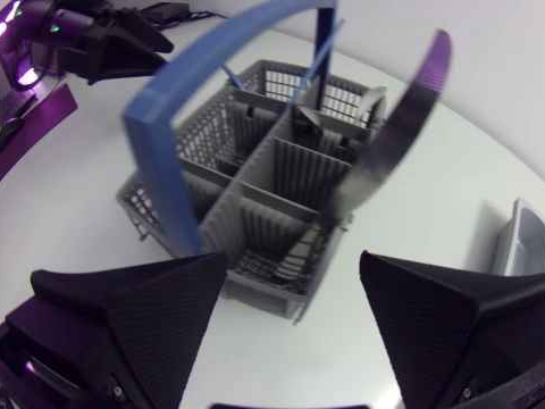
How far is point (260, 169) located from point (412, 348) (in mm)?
160

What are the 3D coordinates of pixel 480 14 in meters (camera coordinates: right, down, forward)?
(0.375, -0.350, 0.254)

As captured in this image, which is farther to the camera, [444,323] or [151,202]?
[151,202]

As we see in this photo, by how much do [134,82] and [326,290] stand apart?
55.6 cm

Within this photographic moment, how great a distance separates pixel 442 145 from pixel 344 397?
0.396m

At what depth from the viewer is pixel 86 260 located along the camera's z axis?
0.833 ft

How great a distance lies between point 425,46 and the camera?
390 mm

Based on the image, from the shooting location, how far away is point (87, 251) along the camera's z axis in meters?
0.260

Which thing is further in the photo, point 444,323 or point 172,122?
point 172,122

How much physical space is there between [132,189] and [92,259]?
0.530 feet

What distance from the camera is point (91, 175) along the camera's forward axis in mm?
326

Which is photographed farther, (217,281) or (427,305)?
(217,281)

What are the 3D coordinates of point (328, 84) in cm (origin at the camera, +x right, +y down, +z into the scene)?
(5.9, -12.9, 25.3)

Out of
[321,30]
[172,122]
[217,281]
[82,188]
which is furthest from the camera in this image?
[82,188]

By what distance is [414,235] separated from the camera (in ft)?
0.893

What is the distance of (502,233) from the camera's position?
25.0 cm

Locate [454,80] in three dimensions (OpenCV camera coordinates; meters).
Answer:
(0.374, -0.257, 0.391)

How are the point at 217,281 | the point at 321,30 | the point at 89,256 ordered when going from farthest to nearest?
the point at 89,256 > the point at 321,30 > the point at 217,281

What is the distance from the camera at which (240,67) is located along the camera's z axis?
18.86 inches

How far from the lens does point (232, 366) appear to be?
0.203 m

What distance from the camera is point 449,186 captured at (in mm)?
311

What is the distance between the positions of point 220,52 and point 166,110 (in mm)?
31
